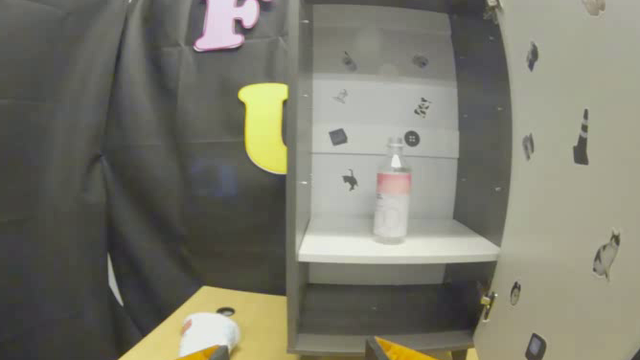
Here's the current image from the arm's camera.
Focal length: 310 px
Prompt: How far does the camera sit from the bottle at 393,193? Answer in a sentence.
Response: In camera coordinates, the bottle at 393,193 has a depth of 21.6 centimeters.

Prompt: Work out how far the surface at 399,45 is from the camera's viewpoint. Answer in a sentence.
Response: The z-distance from the camera to the surface at 399,45 is 29.1 centimeters.

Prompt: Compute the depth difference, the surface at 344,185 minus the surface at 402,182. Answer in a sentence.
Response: The depth of the surface at 344,185 exceeds that of the surface at 402,182 by 9.8 centimeters.

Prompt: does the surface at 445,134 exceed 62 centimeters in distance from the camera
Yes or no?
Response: No.

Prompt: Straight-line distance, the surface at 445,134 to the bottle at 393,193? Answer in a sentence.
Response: In the real scene, the surface at 445,134 and the bottle at 393,193 are separated by 13.4 centimeters, point to point.

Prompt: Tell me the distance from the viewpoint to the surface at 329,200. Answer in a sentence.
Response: The surface at 329,200 sits 31.6 centimeters from the camera.

